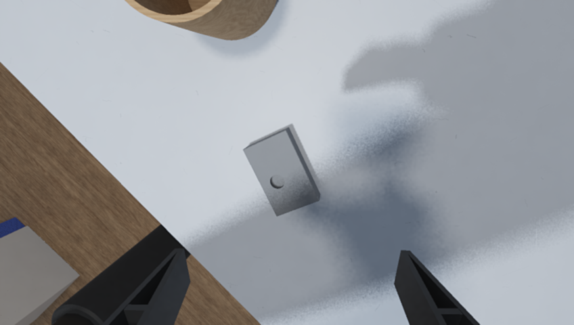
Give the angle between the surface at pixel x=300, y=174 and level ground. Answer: approx. 0°
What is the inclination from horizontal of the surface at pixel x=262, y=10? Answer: approx. 88°
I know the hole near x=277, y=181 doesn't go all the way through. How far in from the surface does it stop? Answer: approx. 0.5 centimeters
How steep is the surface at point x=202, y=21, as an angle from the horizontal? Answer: approx. 90°
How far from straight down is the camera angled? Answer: approx. 18°
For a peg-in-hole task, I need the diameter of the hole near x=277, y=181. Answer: approx. 1.4 centimeters
